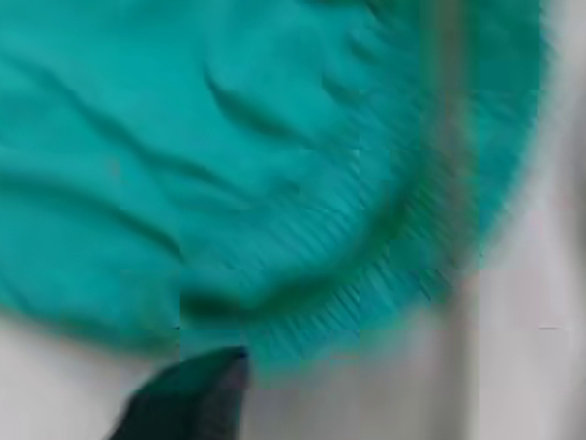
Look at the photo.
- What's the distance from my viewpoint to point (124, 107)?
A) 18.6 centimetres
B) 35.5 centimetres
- A
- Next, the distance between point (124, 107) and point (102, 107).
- 0.5 centimetres
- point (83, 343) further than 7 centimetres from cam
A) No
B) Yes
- B
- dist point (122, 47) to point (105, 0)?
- 1.2 centimetres
